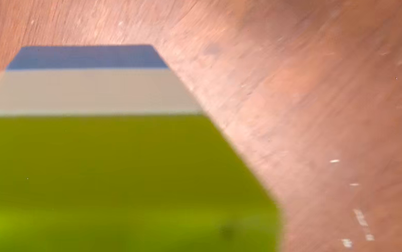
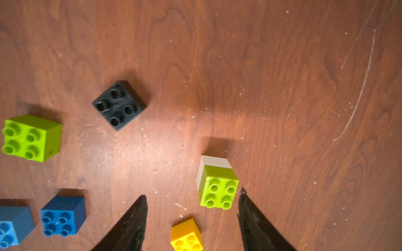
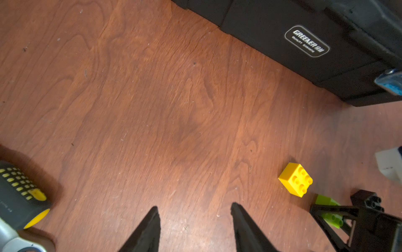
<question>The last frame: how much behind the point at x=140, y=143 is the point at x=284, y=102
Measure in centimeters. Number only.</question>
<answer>5.4</answer>
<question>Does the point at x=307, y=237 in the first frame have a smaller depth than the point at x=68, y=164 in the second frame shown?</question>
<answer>no</answer>
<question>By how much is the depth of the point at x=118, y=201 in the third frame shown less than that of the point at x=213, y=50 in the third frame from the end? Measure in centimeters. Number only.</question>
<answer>5.0</answer>
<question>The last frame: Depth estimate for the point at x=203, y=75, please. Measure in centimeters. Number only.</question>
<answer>20.0</answer>
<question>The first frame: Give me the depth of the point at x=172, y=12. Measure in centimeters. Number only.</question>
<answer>21.1</answer>
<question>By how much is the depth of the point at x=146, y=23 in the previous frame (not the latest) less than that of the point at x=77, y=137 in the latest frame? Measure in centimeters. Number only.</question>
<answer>3.6</answer>
